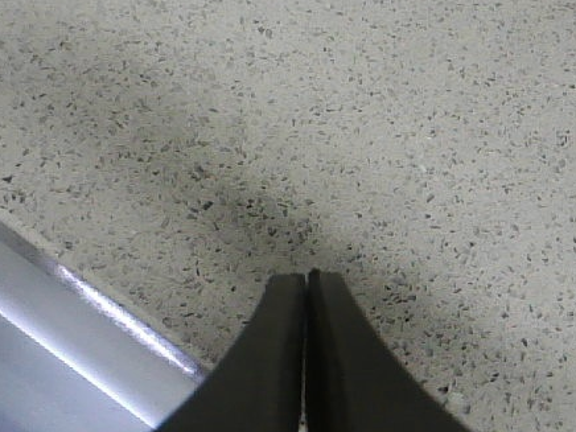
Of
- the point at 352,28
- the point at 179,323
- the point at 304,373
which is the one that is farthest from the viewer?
the point at 352,28

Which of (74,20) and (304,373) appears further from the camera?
(74,20)

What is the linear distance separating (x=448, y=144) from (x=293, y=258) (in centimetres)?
7.9

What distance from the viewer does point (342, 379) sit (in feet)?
0.264

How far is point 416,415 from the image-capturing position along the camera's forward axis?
2.86 inches

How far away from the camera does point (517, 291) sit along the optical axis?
230mm

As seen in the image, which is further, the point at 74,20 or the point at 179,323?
the point at 74,20

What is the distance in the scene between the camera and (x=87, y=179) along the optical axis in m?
0.223

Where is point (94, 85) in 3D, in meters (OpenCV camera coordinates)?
(-0.071, -0.048, 0.238)

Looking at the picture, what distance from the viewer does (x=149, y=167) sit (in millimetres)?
228

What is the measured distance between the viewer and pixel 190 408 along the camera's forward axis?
74 millimetres

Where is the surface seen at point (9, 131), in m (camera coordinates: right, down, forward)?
(-0.096, -0.029, 0.226)

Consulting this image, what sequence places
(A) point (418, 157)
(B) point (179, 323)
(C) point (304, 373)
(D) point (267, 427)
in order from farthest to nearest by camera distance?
1. (A) point (418, 157)
2. (B) point (179, 323)
3. (C) point (304, 373)
4. (D) point (267, 427)

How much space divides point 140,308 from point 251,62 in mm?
104

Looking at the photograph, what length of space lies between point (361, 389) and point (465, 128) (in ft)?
0.642

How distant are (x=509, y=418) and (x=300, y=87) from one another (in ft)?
0.451

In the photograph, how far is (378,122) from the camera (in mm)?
251

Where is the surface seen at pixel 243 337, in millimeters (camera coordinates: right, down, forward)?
(-6, 17, 91)

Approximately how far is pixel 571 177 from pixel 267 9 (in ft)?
0.458

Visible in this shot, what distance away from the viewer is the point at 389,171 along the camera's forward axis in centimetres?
24.2

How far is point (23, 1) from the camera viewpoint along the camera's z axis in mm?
248

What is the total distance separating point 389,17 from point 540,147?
8.3cm

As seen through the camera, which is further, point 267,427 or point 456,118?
point 456,118
